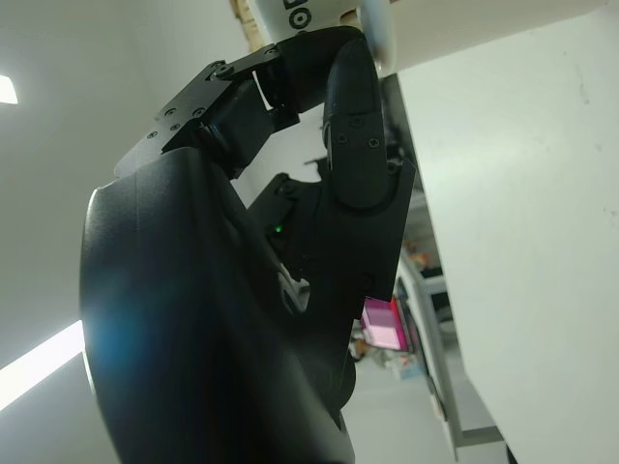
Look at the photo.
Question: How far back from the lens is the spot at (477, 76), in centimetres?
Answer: 26.1 cm.

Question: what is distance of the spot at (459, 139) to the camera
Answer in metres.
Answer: Estimated at 0.337 m.

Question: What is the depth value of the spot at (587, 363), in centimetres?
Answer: 22.2 cm or so.

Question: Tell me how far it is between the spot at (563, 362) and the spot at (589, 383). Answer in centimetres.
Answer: Roughly 3.5 cm.

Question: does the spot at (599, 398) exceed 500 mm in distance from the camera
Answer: No.

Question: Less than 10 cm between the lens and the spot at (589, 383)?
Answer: No.

